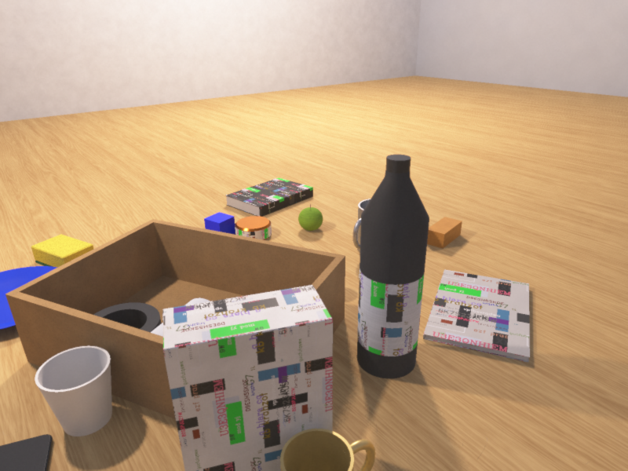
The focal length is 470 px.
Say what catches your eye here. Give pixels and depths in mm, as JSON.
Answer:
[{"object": "sponge", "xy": [60, 250], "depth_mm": 975}, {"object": "box", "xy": [248, 376], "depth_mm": 434}, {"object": "cup", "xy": [82, 400], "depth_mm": 557}, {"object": "book", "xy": [269, 196], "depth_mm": 1289}]

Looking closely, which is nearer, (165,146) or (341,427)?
(341,427)

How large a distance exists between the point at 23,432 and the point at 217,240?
0.399 meters

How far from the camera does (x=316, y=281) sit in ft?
2.254

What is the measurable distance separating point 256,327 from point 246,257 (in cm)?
41.9

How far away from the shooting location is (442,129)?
7.100ft

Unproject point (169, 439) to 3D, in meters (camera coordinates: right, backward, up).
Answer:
(-0.177, -0.578, -0.251)

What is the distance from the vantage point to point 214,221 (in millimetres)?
1080

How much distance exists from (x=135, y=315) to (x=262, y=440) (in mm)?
378

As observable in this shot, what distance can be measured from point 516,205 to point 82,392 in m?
1.135

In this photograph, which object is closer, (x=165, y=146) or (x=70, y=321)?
(x=70, y=321)

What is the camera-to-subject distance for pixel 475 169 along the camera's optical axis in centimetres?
158.7

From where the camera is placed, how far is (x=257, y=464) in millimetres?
483

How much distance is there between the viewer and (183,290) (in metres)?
0.896

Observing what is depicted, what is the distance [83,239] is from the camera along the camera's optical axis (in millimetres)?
1118

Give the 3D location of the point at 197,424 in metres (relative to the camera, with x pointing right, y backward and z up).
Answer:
(-0.109, -0.440, -0.176)

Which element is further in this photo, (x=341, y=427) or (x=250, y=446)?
(x=341, y=427)

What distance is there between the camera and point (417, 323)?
0.653 metres
